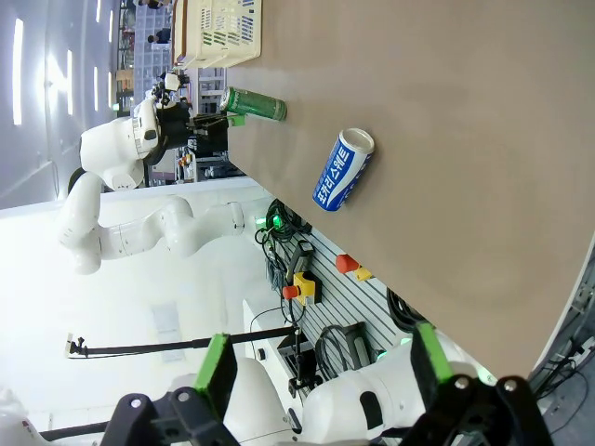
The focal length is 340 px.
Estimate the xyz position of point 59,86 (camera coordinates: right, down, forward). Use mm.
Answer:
(-3590, -2184, 3905)

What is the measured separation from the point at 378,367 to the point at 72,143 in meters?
5.902

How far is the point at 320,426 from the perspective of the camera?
1.307 feet

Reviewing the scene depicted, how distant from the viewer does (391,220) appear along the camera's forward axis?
1.461ft

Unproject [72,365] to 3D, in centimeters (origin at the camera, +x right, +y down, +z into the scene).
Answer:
(-176.8, 108.7, 210.8)

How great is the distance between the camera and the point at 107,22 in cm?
559.2

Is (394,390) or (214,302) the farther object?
(214,302)

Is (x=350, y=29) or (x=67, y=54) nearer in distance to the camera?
(x=350, y=29)

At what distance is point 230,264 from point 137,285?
689 millimetres

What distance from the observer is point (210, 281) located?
235.8 cm

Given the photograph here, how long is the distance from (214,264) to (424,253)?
2068 millimetres

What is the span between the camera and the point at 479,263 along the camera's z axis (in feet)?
1.042

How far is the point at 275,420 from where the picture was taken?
40.2 cm

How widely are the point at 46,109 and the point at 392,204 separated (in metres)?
4.896

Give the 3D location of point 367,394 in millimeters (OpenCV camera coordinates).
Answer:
(103, 233, 427)

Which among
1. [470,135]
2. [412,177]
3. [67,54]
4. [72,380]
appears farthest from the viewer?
[67,54]

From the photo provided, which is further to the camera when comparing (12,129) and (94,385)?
(12,129)

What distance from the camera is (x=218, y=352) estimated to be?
0.403 ft

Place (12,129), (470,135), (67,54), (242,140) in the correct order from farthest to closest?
(67,54), (12,129), (242,140), (470,135)

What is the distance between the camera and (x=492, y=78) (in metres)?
0.263

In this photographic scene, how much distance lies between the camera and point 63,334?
200.9 cm

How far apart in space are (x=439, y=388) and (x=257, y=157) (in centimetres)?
89.7

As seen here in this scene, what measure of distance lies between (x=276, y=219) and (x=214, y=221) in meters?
0.208
